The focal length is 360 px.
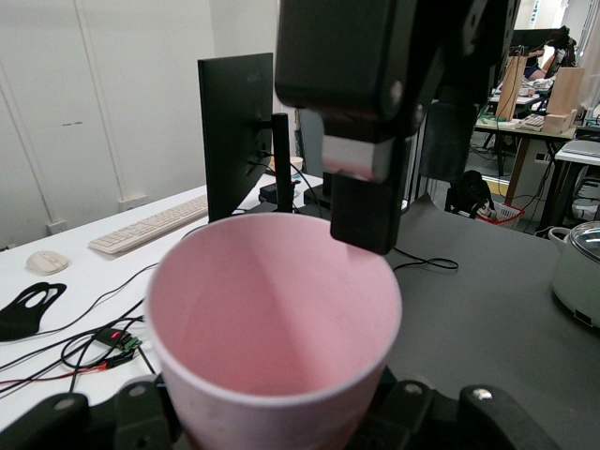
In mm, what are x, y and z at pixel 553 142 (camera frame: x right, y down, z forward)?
(1507, -524, 2166)

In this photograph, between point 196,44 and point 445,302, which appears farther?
point 196,44

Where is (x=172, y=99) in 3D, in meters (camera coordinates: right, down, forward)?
(-0.836, -0.824, 2.306)

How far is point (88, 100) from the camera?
195.8 cm

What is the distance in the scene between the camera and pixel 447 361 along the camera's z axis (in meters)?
0.608

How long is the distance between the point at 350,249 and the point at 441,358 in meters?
0.577

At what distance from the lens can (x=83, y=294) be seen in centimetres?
79.4

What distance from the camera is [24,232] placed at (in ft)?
6.259

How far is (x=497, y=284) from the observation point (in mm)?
800

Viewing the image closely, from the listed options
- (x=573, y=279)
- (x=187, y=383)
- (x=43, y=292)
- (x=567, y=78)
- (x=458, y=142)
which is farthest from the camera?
(x=567, y=78)

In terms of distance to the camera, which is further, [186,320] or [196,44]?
[196,44]

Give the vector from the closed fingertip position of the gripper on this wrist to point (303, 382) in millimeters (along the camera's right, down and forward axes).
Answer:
(10, 8, 0)

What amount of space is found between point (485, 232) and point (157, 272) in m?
1.069

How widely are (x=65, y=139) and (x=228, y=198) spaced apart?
5.375 ft

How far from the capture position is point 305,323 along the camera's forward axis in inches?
5.95

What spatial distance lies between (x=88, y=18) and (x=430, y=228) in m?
1.994

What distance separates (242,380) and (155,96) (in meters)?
2.409

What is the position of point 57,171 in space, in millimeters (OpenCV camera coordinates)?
(-1323, -312, 1941)

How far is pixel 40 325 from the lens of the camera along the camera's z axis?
0.705m

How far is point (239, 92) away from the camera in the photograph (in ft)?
2.542

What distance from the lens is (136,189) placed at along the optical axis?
230.1cm

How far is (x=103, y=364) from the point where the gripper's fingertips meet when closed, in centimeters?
58.1

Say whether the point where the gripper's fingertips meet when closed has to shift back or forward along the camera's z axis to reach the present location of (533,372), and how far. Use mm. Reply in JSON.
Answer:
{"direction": "forward", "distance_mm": 421}

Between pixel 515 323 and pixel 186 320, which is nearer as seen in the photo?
pixel 186 320

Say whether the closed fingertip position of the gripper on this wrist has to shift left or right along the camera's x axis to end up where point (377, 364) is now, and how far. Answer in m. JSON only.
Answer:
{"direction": "right", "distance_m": 0.029}

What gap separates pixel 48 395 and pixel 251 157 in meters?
0.618

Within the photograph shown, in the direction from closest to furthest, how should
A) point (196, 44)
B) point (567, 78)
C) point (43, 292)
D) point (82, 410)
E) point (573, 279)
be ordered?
point (82, 410), point (573, 279), point (43, 292), point (567, 78), point (196, 44)
